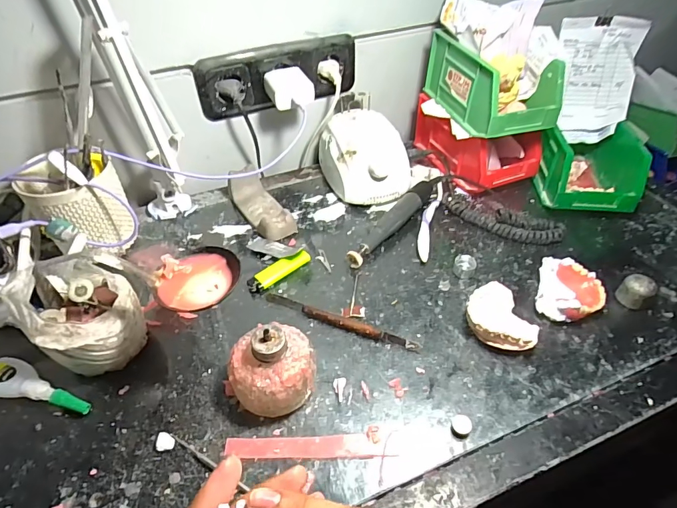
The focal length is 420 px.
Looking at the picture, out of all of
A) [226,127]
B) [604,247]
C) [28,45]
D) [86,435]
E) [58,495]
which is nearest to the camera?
[58,495]

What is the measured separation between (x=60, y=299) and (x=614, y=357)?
522 mm

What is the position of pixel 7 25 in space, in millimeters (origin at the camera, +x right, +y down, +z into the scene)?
(-340, -235, 432)

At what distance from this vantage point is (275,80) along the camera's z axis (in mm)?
538

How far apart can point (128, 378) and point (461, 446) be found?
31.0cm

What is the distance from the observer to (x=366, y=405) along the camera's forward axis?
379mm

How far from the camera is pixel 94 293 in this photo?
386 millimetres

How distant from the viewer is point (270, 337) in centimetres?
34.7

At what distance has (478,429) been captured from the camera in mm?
362

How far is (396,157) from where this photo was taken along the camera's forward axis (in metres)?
0.57

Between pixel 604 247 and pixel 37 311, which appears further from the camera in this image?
pixel 604 247

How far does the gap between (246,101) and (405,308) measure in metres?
0.35

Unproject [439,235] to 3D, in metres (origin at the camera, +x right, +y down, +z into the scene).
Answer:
(0.127, -0.023, 0.530)

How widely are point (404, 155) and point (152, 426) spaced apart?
436 millimetres

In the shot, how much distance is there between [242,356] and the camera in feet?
1.18

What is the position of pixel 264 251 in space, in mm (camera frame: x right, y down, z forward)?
(-90, -3, 512)

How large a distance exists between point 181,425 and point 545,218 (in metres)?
0.48

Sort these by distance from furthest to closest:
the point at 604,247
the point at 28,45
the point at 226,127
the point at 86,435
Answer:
the point at 226,127 → the point at 604,247 → the point at 28,45 → the point at 86,435

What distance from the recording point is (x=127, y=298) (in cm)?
39.0

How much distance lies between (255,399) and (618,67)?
0.61 metres

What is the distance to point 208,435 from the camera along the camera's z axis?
0.36m

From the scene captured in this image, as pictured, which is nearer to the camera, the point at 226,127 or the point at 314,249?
the point at 314,249
